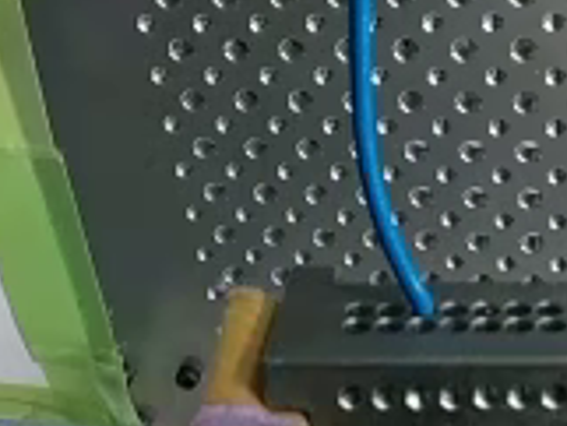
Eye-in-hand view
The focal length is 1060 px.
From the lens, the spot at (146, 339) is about 465mm away.
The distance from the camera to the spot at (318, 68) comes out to 366mm.
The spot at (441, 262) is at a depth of 400mm.
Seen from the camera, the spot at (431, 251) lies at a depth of 399mm.
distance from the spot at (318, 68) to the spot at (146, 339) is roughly 159mm
